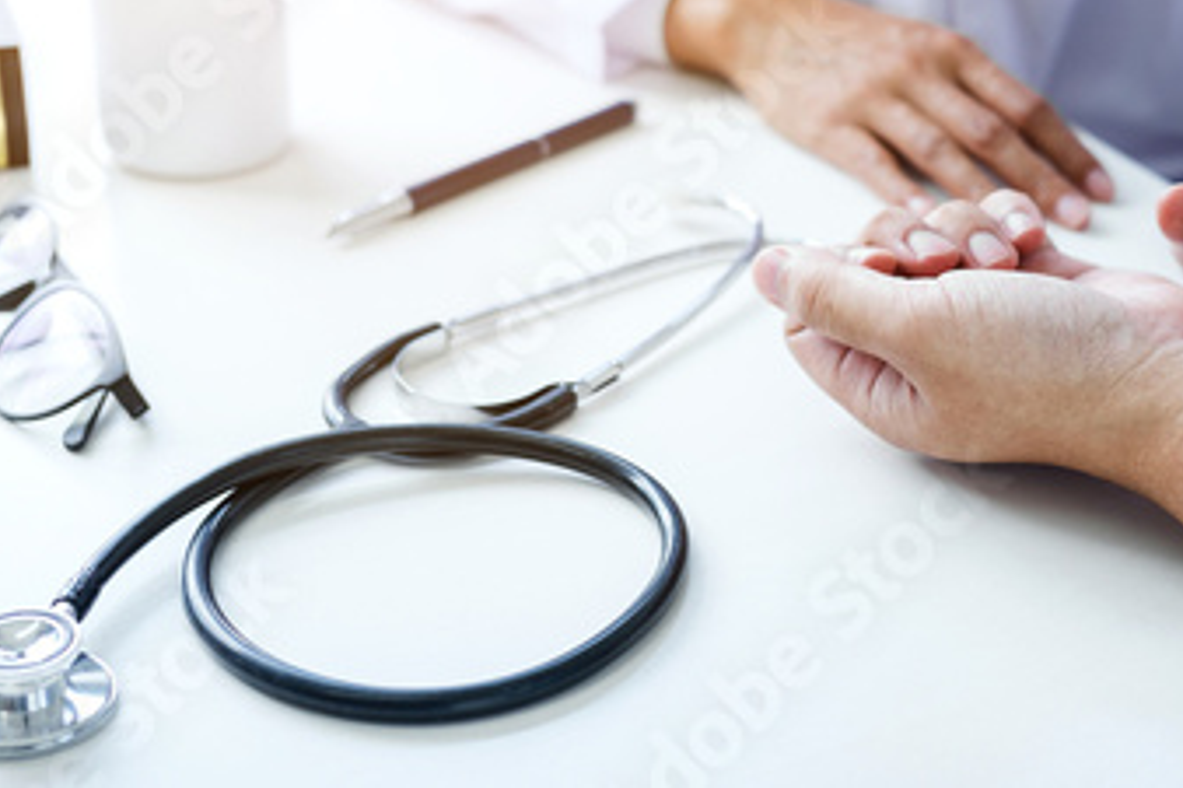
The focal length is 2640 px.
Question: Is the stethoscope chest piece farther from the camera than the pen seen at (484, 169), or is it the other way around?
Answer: The pen.

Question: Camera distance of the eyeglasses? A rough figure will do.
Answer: Roughly 92 cm.

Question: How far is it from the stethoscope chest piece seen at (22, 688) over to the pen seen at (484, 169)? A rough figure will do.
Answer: Roughly 37 cm.

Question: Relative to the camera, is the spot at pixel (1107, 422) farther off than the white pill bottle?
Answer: No.

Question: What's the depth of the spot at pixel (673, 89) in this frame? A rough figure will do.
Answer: Roughly 119 cm.

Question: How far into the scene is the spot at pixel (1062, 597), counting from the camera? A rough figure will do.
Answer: Roughly 83 cm.

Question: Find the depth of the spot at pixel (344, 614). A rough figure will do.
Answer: Roughly 81 cm.

